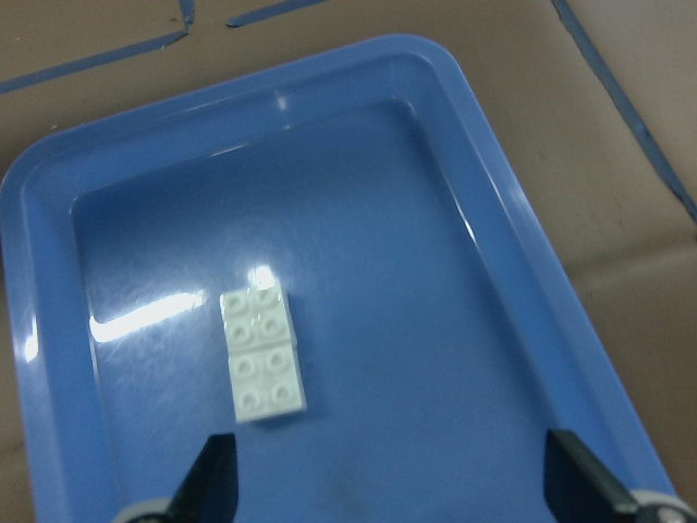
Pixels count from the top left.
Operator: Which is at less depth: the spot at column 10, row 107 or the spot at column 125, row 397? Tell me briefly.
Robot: The spot at column 125, row 397, by the look of it.
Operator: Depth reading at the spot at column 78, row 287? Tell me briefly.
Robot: The depth is 282 millimetres.
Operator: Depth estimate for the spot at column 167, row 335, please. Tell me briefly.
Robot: 272 millimetres from the camera.
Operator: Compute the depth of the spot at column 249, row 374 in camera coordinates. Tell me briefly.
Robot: 244 millimetres, roughly.
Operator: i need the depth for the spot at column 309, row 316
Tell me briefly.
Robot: 272 millimetres or so.
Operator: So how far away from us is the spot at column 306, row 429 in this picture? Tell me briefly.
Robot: 253 millimetres or so.
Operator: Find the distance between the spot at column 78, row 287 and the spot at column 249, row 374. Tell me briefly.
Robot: Just about 118 millimetres.
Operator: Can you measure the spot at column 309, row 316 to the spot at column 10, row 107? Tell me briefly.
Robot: approx 249 millimetres
